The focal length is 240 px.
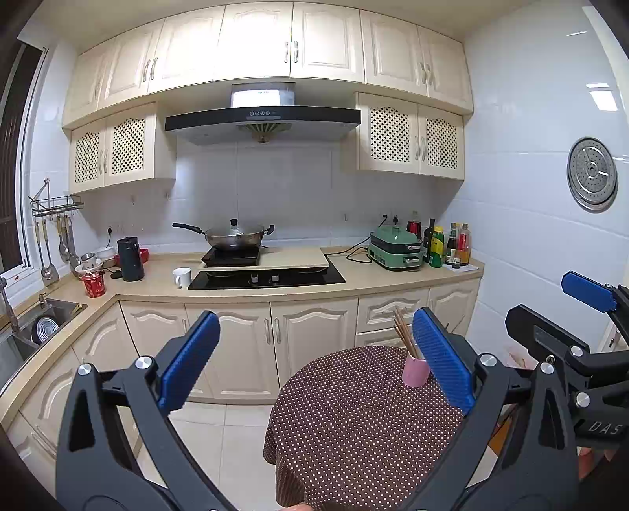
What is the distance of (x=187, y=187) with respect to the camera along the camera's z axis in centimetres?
134.2

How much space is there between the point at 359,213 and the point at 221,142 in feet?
3.232

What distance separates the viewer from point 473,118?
109.7 cm

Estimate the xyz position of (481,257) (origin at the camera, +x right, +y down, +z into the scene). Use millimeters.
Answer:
(982, 88, 1197)

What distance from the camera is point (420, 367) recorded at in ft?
1.757

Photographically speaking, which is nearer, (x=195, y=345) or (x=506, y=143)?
(x=195, y=345)

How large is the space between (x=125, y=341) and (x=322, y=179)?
147.1cm

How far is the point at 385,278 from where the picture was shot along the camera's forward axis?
1.152 m

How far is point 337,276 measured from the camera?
1.178 m

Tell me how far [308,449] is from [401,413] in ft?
0.809

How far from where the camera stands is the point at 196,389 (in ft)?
3.487

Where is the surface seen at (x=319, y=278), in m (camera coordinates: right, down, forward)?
(0.017, 0.168, 1.156)

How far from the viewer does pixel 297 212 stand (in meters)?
1.496

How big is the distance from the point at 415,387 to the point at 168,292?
1.051 m

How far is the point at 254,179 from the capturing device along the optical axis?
1407mm

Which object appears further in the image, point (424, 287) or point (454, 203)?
point (454, 203)

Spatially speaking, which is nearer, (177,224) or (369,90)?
(369,90)

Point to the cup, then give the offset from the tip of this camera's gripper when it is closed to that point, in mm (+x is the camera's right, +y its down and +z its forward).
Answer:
(415, 372), offset (267, 311, 414)
